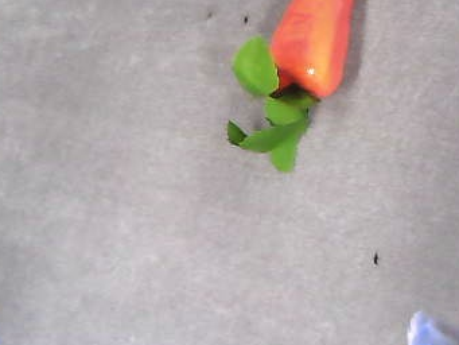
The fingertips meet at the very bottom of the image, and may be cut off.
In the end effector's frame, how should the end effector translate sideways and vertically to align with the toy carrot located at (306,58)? Move the gripper 5.2 centimeters right and 3.3 centimeters up.
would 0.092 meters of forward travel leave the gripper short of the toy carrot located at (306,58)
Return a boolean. True
